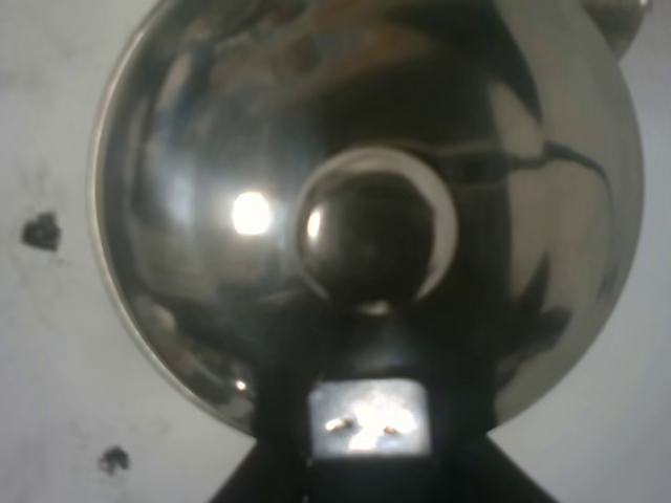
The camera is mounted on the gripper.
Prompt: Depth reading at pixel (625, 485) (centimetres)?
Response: 36.8 cm.

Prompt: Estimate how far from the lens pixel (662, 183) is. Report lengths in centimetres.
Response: 28.8 cm.

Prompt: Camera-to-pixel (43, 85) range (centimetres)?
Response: 16.5 cm.

